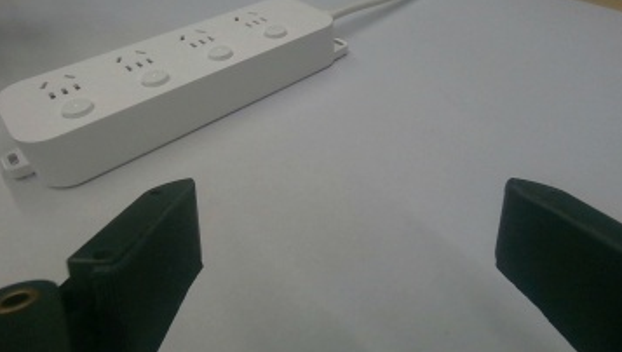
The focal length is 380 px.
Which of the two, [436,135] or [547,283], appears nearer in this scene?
[547,283]

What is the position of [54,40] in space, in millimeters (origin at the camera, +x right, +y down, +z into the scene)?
(-214, -113, 310)

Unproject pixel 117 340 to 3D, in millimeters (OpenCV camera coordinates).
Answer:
(-32, 27, 62)

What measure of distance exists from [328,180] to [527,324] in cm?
10.6

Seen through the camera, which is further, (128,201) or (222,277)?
(128,201)

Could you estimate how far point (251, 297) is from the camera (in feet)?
0.501

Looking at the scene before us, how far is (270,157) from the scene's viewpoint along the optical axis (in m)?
0.210

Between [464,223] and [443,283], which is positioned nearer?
[443,283]

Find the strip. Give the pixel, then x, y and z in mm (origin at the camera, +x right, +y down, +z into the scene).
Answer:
(162, 74), at (-83, -57, 209)

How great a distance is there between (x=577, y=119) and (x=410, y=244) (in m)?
0.149

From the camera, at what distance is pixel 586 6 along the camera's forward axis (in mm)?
345

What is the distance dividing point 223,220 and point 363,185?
0.072 metres

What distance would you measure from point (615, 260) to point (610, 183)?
165mm

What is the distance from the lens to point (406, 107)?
24.2 centimetres

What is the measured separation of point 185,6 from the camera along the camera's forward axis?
0.356 meters

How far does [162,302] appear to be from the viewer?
0.075 metres

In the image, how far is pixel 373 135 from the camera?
223 mm

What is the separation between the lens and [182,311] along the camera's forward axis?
0.149 m
